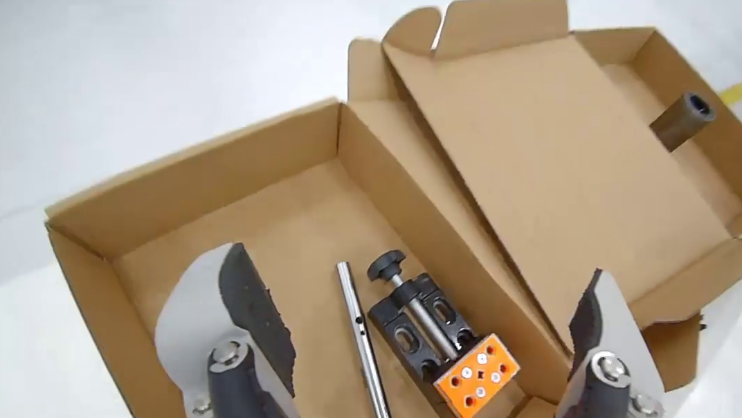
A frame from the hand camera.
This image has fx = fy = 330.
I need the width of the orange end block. about 3.3 cm
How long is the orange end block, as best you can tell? about 5.7 cm
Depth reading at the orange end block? about 22.9 cm
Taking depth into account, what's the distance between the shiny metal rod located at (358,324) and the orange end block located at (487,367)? about 10.2 cm
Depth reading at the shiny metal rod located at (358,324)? about 25.9 cm
